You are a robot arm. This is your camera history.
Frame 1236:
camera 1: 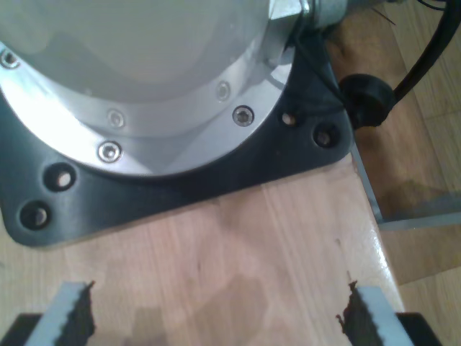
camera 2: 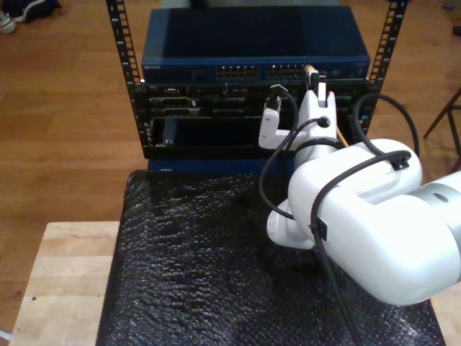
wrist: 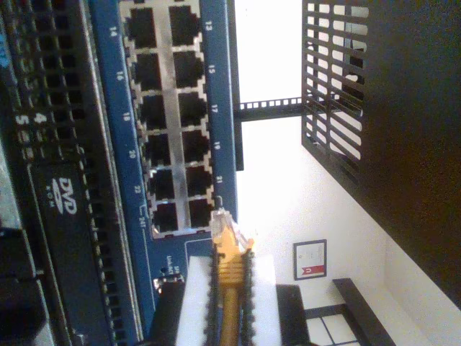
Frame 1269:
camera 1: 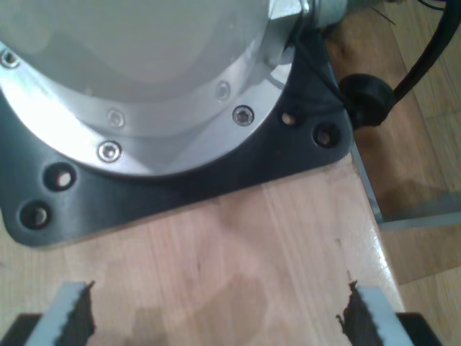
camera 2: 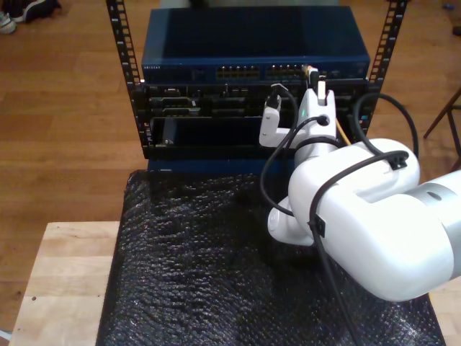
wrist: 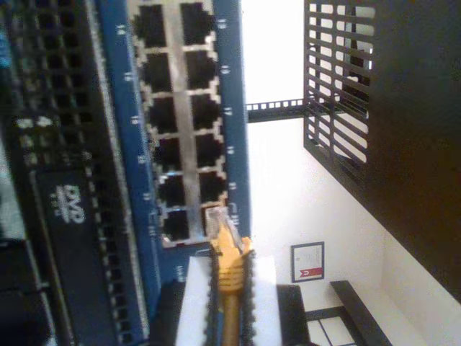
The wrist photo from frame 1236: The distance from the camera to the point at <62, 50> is 13.3 centimeters.
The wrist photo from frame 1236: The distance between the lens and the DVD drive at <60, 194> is 14.9 centimeters.
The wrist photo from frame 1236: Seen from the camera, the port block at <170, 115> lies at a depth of 15.6 centimeters.
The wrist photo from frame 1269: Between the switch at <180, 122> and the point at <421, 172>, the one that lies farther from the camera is the point at <421, 172>.
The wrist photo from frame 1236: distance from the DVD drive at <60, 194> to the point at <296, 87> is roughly 256.8 centimeters
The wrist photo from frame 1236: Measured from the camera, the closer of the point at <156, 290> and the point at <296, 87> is the point at <156, 290>.
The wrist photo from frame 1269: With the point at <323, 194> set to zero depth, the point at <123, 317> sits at -357.1 centimeters.
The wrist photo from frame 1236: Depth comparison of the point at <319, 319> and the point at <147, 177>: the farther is the point at <319, 319>.
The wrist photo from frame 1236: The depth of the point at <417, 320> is 380.1 centimeters.
